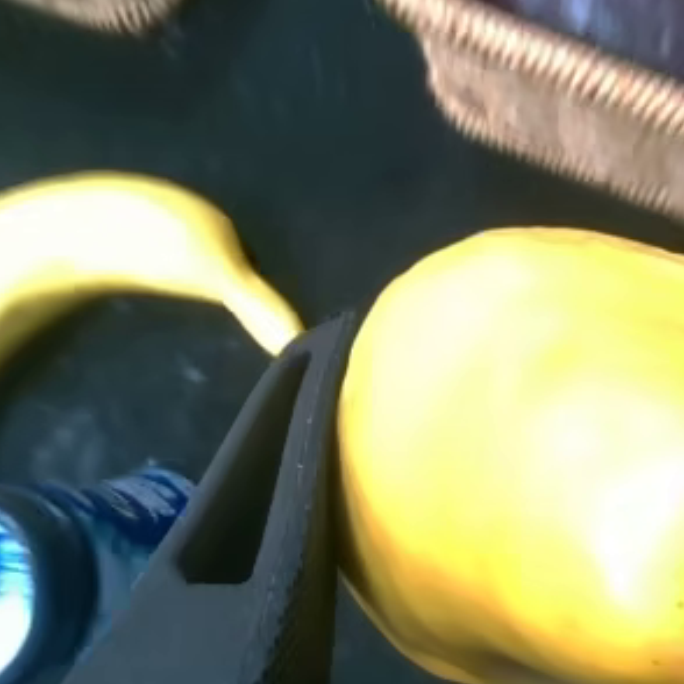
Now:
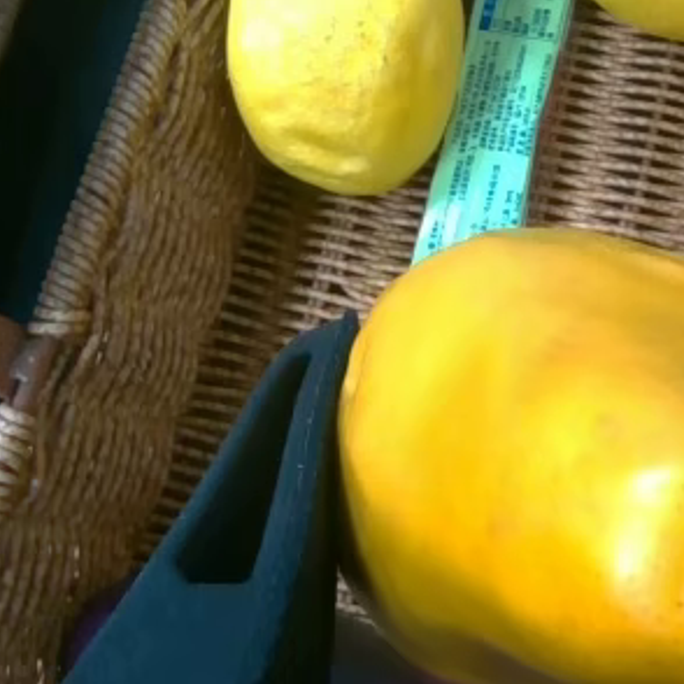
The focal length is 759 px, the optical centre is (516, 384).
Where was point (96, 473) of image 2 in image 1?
out of view
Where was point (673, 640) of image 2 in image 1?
moved
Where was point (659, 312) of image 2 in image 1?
moved
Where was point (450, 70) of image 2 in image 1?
out of view
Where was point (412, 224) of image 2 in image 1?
out of view
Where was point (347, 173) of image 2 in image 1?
out of view
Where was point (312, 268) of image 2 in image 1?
out of view
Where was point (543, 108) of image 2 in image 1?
out of view
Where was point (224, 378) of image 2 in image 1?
out of view
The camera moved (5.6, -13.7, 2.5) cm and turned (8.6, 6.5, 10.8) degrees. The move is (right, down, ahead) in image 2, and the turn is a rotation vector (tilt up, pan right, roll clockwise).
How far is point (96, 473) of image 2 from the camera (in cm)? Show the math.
Match in image 1: out of view, so can't triangulate
Depth ≈ 18.9 cm
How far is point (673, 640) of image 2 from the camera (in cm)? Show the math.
Match in image 1: it moved, so can't triangulate
Depth ≈ 6.9 cm
